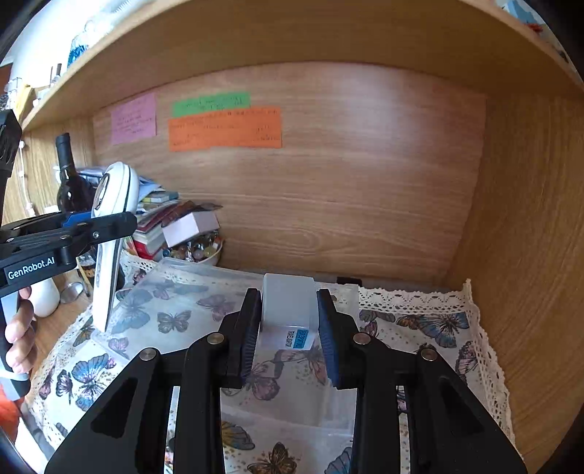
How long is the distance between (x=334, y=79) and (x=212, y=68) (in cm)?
16.9

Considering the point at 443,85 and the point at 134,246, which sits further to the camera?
the point at 134,246

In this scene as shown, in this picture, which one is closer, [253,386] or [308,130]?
[253,386]

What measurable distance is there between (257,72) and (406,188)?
0.902ft

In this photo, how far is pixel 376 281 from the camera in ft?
1.150

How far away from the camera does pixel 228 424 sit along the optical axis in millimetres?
159

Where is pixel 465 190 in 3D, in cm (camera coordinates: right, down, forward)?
(28.0, -8.0, 26.2)

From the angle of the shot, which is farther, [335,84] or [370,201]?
[370,201]

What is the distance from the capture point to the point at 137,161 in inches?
14.39

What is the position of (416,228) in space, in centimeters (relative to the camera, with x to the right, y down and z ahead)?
(20.8, -2.2, 31.7)

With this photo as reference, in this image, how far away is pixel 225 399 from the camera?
18.4 centimetres

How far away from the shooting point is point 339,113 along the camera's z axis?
26.5 centimetres

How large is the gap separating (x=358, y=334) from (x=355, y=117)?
283 mm

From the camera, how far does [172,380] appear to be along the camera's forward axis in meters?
0.061

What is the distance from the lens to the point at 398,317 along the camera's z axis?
0.905 feet

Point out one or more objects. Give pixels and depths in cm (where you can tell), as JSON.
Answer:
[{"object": "lace-edged butterfly cloth", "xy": [430, 329]}, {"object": "small white box", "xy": [288, 309], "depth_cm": 10.7}, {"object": "clear plastic bin", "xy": [189, 288]}]

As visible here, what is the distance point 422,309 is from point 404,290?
1.62 inches

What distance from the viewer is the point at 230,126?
0.305 m
